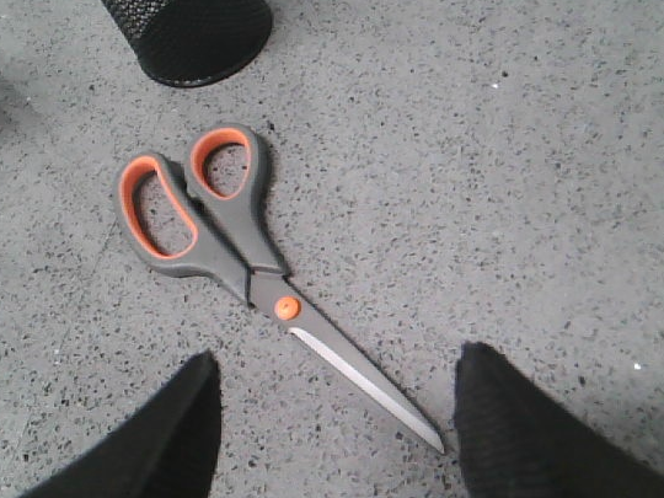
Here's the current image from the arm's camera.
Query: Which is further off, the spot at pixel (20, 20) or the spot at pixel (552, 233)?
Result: the spot at pixel (20, 20)
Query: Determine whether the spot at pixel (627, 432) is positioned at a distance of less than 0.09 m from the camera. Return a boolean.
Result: false
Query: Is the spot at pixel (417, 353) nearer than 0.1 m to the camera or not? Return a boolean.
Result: false
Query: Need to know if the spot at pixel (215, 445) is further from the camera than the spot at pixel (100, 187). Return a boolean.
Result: false
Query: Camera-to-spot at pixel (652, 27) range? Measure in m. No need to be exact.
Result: about 0.28 m
